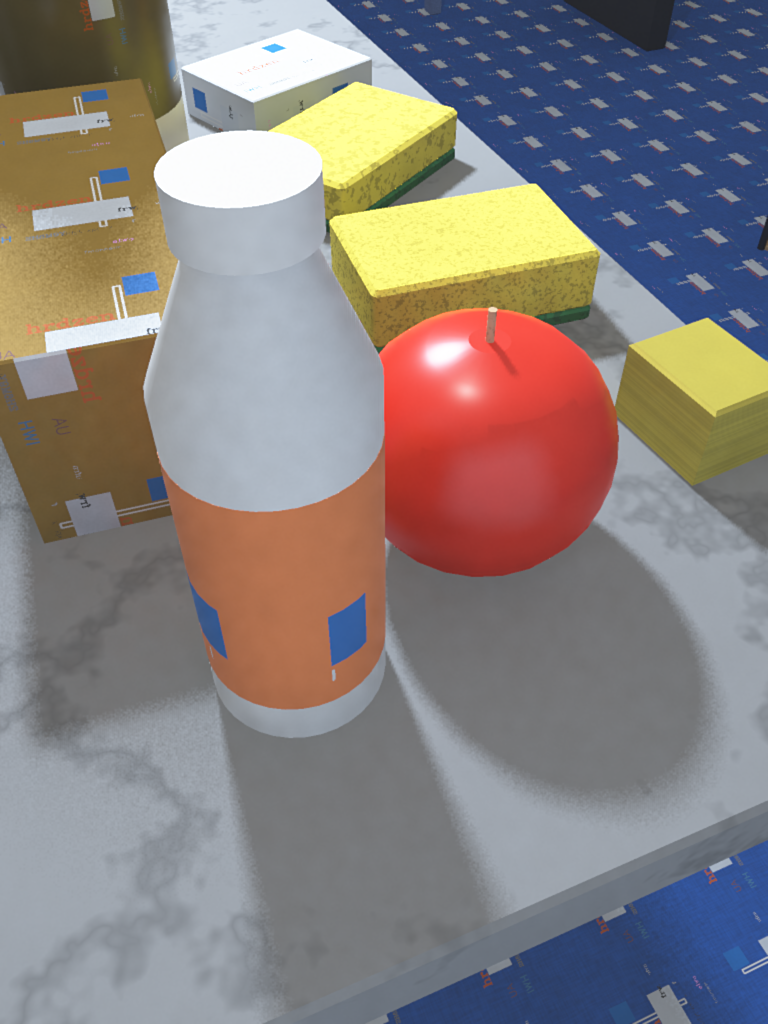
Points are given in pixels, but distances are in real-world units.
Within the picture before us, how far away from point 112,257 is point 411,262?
0.412 feet

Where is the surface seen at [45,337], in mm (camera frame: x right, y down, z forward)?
(-98, -51, 265)

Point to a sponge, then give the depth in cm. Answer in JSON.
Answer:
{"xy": [463, 260], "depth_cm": 37.1}

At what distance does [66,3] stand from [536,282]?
0.237m

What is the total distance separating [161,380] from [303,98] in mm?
393

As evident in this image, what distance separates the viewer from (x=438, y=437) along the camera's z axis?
0.811 feet

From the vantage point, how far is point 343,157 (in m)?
0.447

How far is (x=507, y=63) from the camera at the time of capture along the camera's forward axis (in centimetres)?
304.5

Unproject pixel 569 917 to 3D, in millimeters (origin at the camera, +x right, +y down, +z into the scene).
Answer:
(49, 106, 239)

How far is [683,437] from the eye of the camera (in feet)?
1.051

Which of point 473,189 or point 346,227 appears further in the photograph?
point 473,189

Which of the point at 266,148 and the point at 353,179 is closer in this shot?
the point at 266,148

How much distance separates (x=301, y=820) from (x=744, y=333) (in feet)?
6.473

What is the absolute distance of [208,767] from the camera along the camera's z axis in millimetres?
252

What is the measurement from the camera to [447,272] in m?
0.364

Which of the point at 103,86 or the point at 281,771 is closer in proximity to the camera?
the point at 281,771

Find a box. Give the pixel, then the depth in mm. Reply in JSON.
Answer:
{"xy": [270, 81], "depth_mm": 513}

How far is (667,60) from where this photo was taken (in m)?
3.058

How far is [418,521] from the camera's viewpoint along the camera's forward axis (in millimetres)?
258
